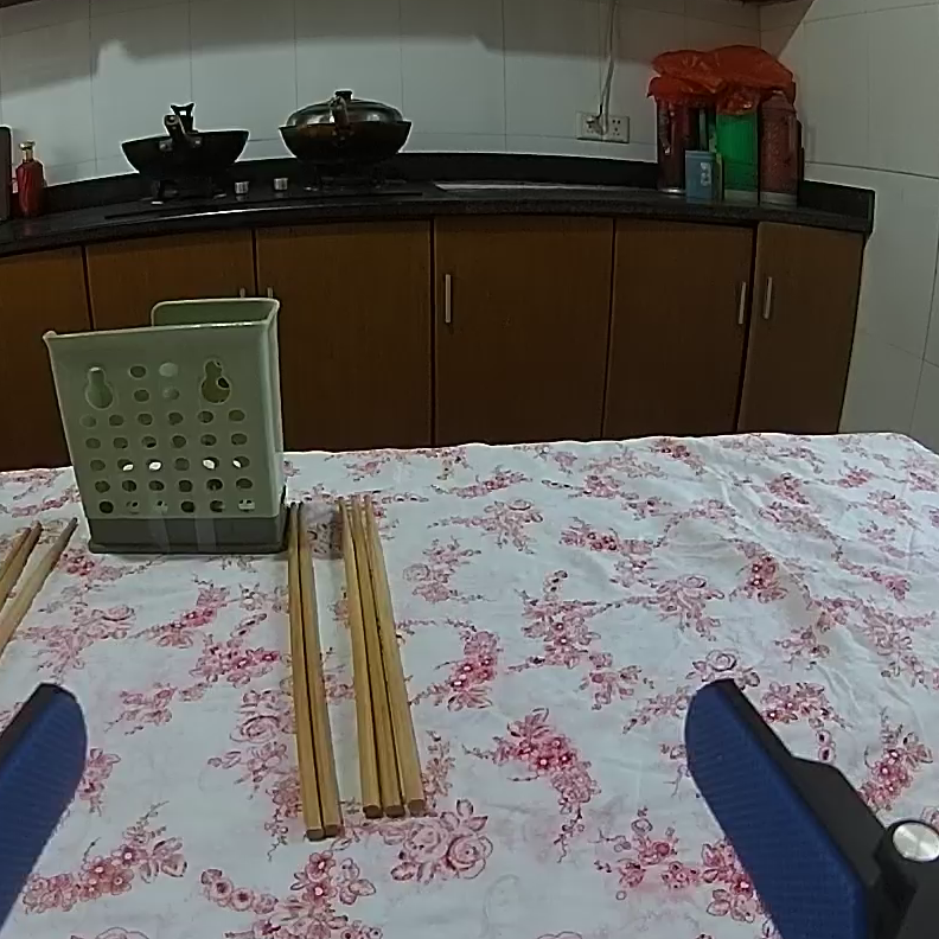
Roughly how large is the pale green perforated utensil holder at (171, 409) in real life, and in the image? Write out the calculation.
Real size: about 15.4 cm
Edges: (161, 303), (170, 550)
Size in the image = sqrt((170 - 161)^2 + (550 - 303)^2) = 247 px
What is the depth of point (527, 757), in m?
0.281
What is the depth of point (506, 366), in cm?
162.5
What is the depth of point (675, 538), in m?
0.446
